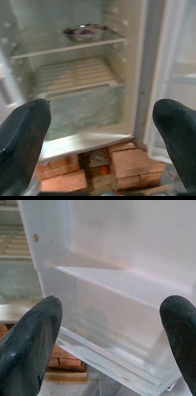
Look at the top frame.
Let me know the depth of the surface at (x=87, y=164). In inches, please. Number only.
34.3
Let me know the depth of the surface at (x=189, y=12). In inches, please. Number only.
12.9
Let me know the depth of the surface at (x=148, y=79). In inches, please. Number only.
20.3
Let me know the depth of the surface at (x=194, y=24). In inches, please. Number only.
13.7
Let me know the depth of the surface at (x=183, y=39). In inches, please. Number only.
15.3
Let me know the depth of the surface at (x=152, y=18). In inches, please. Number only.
15.8
